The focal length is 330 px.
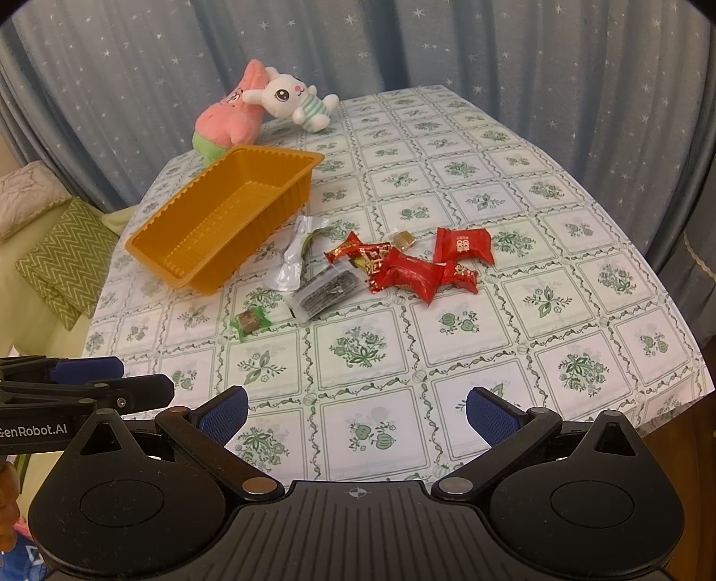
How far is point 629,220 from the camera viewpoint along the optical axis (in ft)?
3.143

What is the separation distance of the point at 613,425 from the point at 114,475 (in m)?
0.119

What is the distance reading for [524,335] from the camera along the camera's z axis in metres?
0.290

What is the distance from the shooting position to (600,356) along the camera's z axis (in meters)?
0.256

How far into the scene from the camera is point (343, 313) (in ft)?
1.146

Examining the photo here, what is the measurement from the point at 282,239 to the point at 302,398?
23.5 cm

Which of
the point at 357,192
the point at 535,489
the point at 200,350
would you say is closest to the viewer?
the point at 535,489

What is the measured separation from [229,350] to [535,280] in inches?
13.45

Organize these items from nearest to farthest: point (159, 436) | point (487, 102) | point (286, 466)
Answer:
point (159, 436)
point (286, 466)
point (487, 102)

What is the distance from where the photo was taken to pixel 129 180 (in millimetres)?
1113

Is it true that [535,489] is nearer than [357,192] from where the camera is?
Yes

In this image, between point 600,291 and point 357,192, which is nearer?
point 600,291

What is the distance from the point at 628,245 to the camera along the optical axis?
0.319 meters

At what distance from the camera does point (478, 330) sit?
305 mm

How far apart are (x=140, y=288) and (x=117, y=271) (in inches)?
4.12

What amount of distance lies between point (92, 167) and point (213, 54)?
2.560 feet

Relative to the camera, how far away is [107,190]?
3.679 feet

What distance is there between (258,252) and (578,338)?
1.311 ft

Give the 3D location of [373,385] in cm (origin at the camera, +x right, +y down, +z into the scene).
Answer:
(1.5, 6.8, 29.5)

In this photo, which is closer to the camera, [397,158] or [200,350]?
[200,350]

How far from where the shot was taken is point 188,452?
2.57 inches

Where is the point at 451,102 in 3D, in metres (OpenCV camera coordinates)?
(0.214, -0.471, 0.635)

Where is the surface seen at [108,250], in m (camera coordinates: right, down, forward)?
(-1.006, -0.238, 1.061)
